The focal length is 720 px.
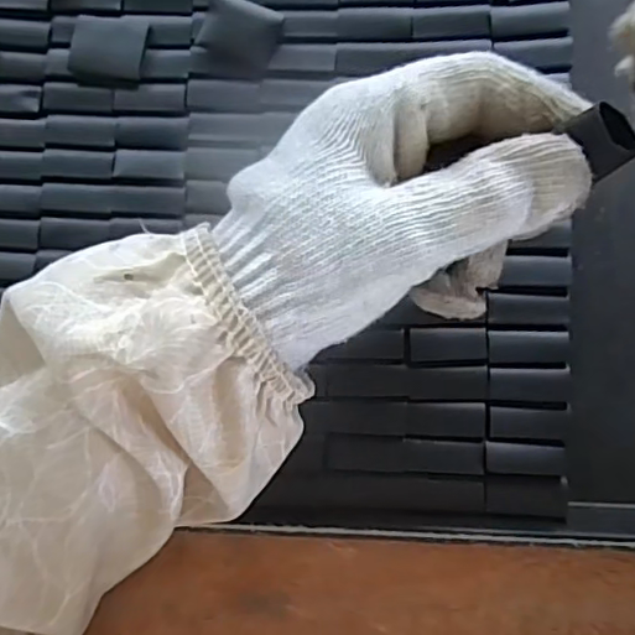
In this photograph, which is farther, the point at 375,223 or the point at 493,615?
the point at 493,615

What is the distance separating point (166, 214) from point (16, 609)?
0.537 feet

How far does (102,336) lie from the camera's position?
19.8 cm

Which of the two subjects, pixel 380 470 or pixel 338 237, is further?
pixel 380 470

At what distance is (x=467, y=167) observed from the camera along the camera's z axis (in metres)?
0.213

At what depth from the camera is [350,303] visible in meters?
0.212

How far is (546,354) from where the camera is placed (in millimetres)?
288

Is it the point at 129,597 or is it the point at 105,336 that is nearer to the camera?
the point at 105,336

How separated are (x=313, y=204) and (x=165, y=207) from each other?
0.118 m

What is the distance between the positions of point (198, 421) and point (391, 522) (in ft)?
0.370

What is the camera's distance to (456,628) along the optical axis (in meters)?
0.291

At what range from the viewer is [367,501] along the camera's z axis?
0.941ft

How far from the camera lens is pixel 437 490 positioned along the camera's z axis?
0.936 feet

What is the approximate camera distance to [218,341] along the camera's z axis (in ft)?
0.679

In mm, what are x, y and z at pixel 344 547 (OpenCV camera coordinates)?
(11, 98, 297)

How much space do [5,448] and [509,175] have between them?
0.177m

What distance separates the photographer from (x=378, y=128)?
0.695 feet

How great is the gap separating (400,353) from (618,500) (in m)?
0.105

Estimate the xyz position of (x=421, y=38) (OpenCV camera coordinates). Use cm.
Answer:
(4.3, -11.6, 31.0)

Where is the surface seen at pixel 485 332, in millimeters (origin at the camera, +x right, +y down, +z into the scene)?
(67, 6, 289)

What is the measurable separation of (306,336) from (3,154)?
18.4 cm
